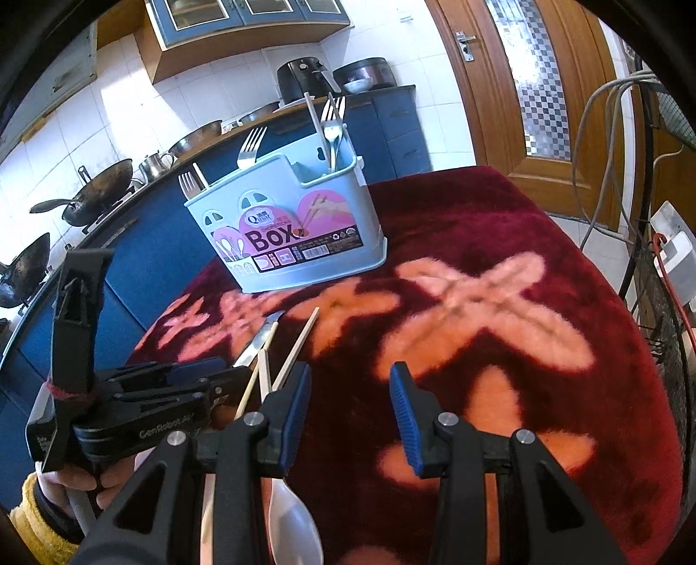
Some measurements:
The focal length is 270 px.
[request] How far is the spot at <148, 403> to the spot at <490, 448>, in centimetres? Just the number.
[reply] 16.0
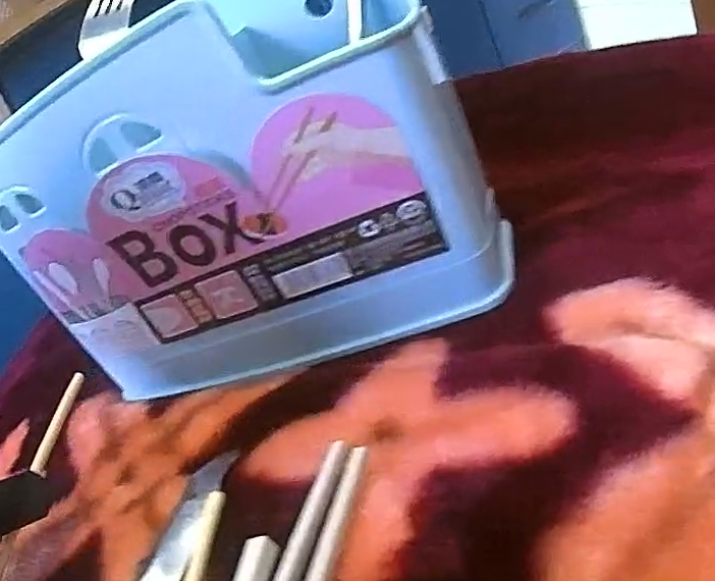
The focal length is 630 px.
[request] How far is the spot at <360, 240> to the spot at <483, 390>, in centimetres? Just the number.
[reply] 6.7
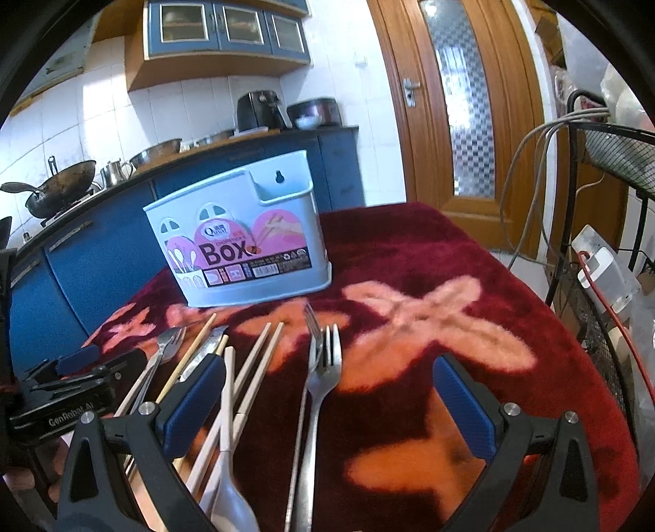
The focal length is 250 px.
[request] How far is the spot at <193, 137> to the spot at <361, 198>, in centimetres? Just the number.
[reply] 111.6
